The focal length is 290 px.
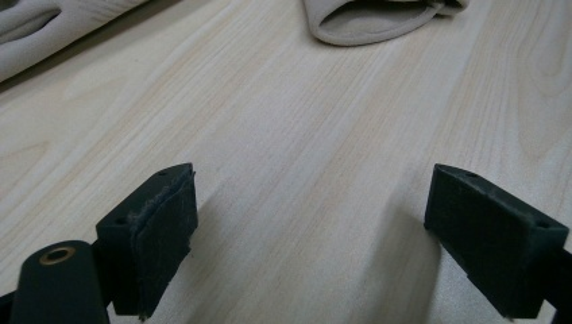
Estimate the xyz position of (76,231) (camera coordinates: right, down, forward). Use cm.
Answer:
(-7.4, 2.4, 10.2)

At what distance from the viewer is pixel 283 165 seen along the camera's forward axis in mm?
115

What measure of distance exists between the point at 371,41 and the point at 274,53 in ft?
0.162

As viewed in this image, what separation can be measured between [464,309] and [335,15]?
0.469 ft

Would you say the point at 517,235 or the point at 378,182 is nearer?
the point at 517,235

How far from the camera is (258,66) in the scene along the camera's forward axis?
139mm

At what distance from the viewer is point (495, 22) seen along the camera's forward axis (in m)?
0.155

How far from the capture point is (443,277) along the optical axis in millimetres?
96

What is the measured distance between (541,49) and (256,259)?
170 mm

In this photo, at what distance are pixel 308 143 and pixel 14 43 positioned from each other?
0.434 feet

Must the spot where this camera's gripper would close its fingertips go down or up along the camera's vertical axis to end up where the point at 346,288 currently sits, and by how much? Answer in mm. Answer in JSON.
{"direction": "down", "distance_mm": 33}

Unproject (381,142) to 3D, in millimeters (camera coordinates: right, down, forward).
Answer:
(39, -8, 120)

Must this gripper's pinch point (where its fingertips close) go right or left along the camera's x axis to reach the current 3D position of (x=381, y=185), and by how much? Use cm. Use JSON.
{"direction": "right", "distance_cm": 2.6}

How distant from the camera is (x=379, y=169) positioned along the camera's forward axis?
0.114m

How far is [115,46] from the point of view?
14.5cm

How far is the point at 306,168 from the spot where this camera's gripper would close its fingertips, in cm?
0.5

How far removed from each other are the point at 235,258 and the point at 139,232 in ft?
0.144

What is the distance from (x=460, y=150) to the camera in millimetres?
118

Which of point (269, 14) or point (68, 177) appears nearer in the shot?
point (68, 177)

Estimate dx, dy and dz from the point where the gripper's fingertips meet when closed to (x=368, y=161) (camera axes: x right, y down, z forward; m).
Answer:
(0.023, -0.008, 0.002)

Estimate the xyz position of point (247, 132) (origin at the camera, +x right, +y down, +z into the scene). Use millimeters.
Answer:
(-16, -12, 122)

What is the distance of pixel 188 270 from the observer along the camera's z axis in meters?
0.097

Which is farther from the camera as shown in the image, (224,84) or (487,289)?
(224,84)

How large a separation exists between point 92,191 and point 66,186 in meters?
0.010

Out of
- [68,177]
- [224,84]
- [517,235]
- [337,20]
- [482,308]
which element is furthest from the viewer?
[337,20]

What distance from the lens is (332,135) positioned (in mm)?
121

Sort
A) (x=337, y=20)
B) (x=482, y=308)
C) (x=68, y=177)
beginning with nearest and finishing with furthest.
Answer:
(x=482, y=308), (x=68, y=177), (x=337, y=20)
